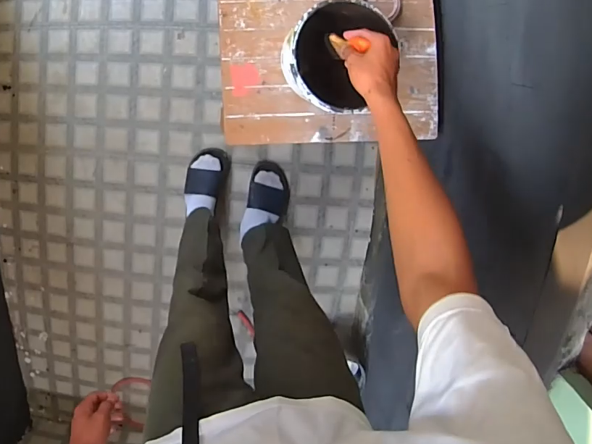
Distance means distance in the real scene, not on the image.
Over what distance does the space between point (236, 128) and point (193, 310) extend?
0.361 meters

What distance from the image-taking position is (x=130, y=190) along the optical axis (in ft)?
4.148

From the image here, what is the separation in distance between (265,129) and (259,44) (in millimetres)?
165

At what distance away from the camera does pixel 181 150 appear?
1.253 meters

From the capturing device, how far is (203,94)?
1.217m

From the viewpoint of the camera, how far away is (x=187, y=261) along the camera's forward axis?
40.15 inches

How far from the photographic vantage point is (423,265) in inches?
16.94

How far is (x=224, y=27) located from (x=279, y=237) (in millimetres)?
607

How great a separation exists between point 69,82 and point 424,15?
1.006 metres

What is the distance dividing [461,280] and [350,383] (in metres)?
0.358

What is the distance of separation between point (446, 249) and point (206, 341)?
1.604ft

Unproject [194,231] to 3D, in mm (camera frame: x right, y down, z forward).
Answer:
(-263, 25, 1141)

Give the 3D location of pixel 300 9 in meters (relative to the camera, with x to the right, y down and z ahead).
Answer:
(0.024, -0.396, 0.781)

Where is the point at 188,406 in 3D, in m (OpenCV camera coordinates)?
(-0.139, 0.275, 0.603)

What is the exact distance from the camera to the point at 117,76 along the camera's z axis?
117.0cm

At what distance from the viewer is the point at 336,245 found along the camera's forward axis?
4.664 feet

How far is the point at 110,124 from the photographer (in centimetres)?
120.4

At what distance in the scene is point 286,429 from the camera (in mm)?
552
